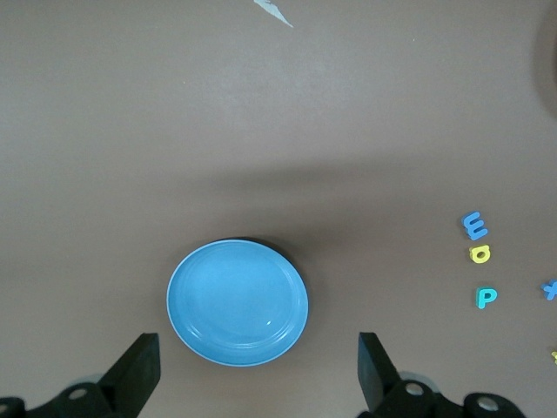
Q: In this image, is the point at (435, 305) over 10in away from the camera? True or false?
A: True.
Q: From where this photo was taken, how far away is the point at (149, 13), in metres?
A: 0.397m.
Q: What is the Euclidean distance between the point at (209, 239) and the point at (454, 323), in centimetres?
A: 38.1cm.
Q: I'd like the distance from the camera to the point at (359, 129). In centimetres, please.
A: 42.8cm.
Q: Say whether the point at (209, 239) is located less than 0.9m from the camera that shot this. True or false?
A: True.
